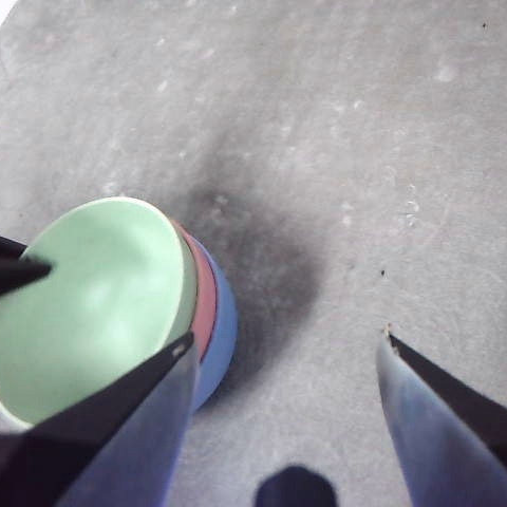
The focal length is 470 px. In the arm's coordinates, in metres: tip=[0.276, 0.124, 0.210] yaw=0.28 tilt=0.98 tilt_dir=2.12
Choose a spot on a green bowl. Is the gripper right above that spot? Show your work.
Green bowl: at (114, 300)
Where the gripper would land: (400, 456)
Offset right in the picture ≈ -0.183 m
Offset up in the picture ≈ 0.104 m
Picture right, in the arm's axes = (cos(yaw), sin(yaw)) = (cos(0.28), sin(0.28)) = (0.961, 0.276)
Picture up, in the arm's axes = (-sin(yaw), cos(yaw)) = (-0.276, 0.961)
Move = offset right × picture right + offset up × picture up = -0.183 × (0.961, 0.276) + 0.104 × (-0.276, 0.961) = (-0.205, 0.049) m
Goal = tip + move = (0.276, 0.124) + (-0.205, 0.049) = (0.071, 0.173) m
Distance to move = √((-0.205)² + 0.049²) = 0.211 m
Lined up (within 0.02 m)? 0.211 ≥ 0.02, so no
